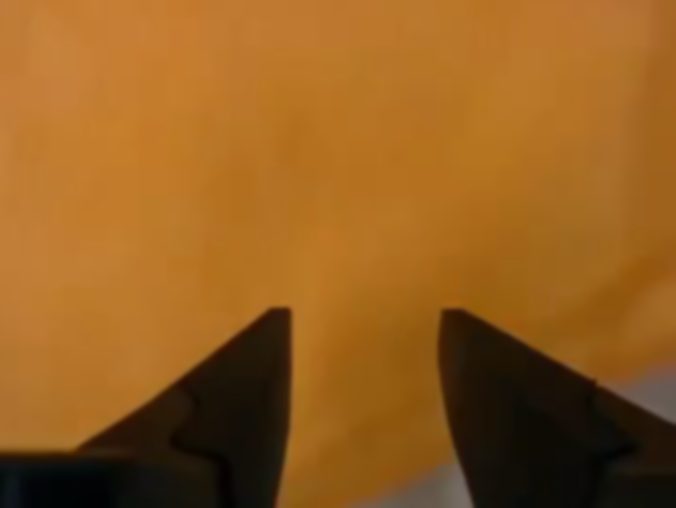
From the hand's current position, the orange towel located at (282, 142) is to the left.
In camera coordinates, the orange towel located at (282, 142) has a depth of 13 centimeters.
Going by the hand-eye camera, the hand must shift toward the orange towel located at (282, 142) up.
